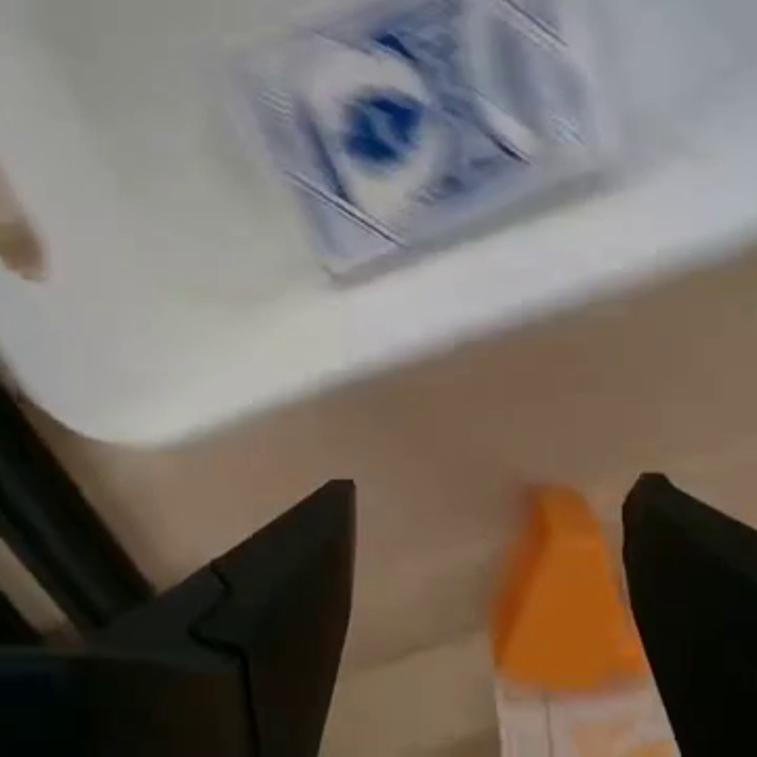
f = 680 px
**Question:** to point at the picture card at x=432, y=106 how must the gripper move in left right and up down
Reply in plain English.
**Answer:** Move 0.9 centimeters left and 6.4 centimeters up.

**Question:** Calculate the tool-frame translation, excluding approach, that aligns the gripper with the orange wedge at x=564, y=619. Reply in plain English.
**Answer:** Move 3.7 centimeters right and 9.9 centimeters down.

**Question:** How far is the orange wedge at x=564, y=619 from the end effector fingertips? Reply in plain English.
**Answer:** The gap is 14.2 centimeters.

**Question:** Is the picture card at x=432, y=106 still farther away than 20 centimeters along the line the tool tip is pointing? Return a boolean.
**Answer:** False

